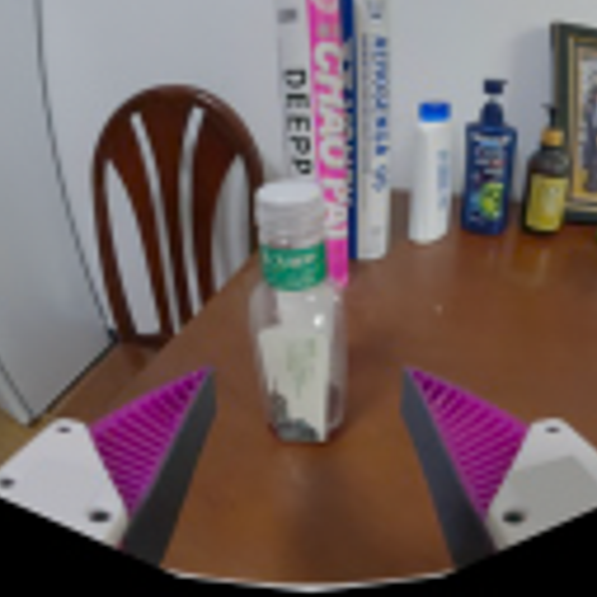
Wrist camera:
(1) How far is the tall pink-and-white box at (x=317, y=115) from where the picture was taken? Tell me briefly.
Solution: Estimated at 14.6 inches.
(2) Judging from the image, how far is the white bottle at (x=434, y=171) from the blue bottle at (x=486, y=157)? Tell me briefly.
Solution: 3.3 inches
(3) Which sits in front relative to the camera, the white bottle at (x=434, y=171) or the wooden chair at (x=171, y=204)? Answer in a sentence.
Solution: That would be the white bottle.
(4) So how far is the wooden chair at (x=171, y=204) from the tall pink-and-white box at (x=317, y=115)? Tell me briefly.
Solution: ~19.9 inches
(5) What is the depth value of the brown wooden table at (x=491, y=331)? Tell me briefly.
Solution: About 16.2 inches from the camera.
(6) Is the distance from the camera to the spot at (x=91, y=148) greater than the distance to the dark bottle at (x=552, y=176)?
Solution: yes
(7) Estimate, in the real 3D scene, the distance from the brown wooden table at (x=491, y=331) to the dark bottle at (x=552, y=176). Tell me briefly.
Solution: Around 11.1 inches.
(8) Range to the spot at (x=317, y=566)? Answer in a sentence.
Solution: It's roughly 9.2 inches from the lens.
